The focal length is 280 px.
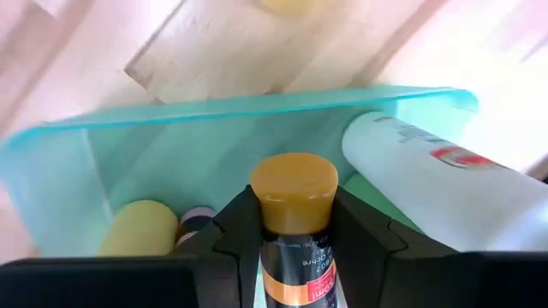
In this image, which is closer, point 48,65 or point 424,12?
point 48,65

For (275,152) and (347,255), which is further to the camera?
(275,152)

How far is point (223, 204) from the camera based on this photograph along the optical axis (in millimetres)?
229

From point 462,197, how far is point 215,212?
6.69 inches

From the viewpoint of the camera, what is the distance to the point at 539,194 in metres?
0.102

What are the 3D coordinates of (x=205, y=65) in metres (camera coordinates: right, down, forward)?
(-0.046, -0.059, 0.188)

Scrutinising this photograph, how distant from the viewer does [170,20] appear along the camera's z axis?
0.572ft

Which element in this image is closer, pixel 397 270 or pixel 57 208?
pixel 397 270

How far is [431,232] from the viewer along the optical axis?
13.0 cm

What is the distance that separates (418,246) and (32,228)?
257 millimetres

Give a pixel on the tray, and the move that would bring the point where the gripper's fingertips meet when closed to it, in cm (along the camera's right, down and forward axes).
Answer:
[77,162], offset (-14.8, -1.1, 8.5)

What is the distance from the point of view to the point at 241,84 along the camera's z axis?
0.198 metres

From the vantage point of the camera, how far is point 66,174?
195mm

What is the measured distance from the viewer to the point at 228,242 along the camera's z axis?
6.3cm

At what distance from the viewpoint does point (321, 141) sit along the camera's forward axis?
0.744 feet

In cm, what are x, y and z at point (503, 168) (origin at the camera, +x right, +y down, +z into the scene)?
(10.1, 0.7, 12.1)

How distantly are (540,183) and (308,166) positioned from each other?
93 mm

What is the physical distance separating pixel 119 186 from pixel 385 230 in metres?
0.197
